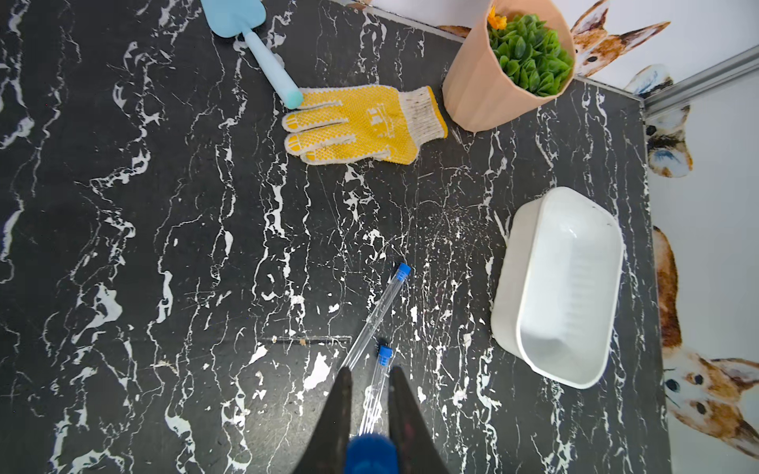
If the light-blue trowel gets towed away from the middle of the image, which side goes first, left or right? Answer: left
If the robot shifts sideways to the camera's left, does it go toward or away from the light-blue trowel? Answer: toward
